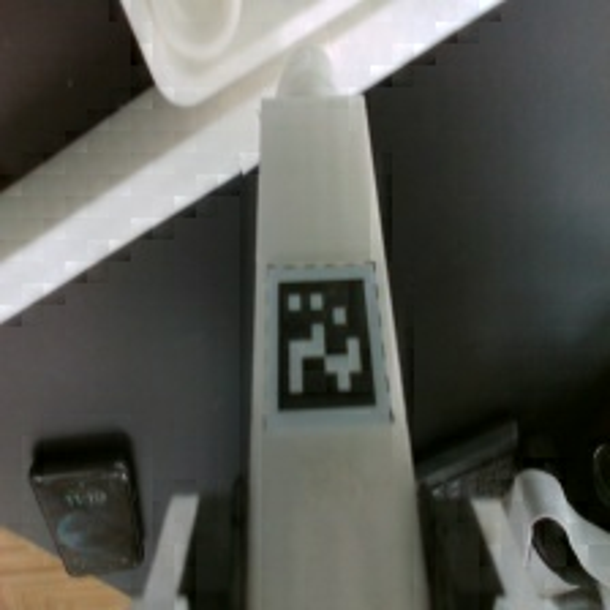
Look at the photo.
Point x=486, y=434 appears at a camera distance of 47 centimeters.
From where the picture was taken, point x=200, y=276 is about 29 centimeters away.
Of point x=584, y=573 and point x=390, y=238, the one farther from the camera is point x=584, y=573.
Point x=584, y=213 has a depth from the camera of 32 centimeters.
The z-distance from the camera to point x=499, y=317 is 37 centimeters.
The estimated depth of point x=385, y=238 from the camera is 30 centimeters.
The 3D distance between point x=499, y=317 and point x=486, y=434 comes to 13 centimeters.
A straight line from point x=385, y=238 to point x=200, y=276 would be 13 centimeters long.
